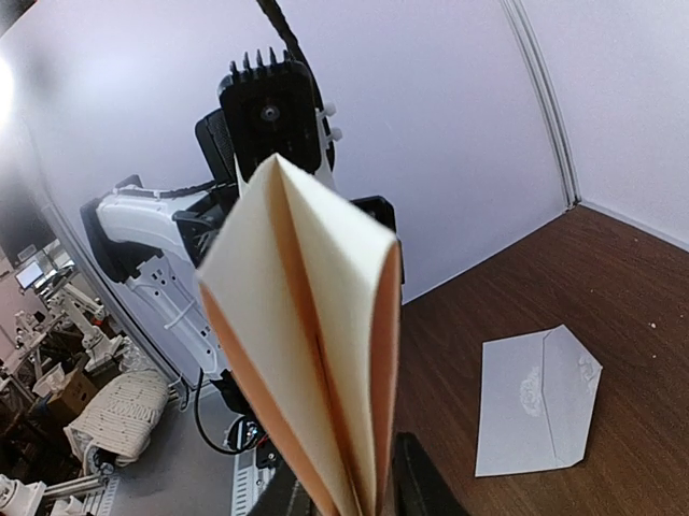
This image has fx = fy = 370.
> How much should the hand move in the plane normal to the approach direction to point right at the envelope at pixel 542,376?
right by 249 mm / down by 225 mm
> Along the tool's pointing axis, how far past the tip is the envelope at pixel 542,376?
255 mm
